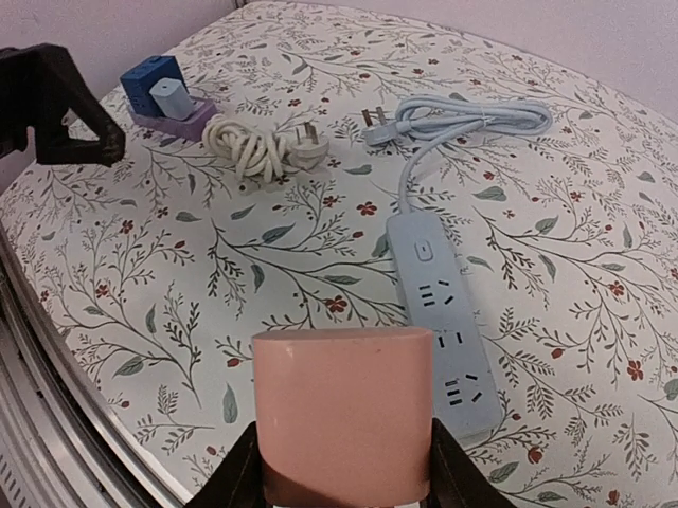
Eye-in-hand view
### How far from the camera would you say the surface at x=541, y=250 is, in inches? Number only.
11.2

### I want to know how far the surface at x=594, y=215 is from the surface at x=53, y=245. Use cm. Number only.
60.5

